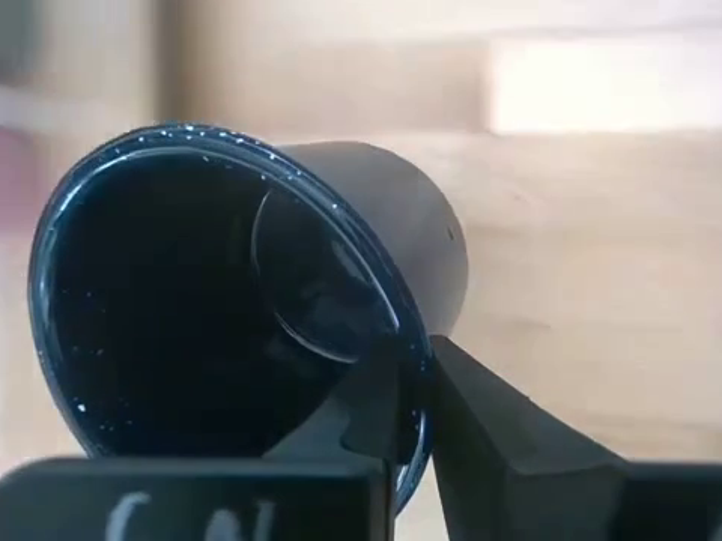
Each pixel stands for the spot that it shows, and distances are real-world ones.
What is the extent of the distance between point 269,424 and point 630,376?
0.183 m

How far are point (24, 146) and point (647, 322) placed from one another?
33.2 centimetres

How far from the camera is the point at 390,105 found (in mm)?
254

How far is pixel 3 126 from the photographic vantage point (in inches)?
10.38

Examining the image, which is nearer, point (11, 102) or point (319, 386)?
point (319, 386)

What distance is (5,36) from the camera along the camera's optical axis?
256 millimetres

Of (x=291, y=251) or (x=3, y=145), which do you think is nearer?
(x=291, y=251)

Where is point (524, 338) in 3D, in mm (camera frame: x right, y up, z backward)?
(84, -35, -250)

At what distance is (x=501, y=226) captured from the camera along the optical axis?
24.7 centimetres

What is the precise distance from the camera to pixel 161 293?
0.154 meters

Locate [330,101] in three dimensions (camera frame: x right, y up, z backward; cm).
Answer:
(-1.6, 9.0, -26.1)

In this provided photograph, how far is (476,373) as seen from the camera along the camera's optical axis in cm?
8.1

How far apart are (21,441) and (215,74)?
0.237 meters

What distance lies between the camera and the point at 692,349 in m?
0.232

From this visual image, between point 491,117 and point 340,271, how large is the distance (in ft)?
0.415

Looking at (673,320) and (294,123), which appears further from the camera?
(294,123)

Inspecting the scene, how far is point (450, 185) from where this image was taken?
25.1 cm
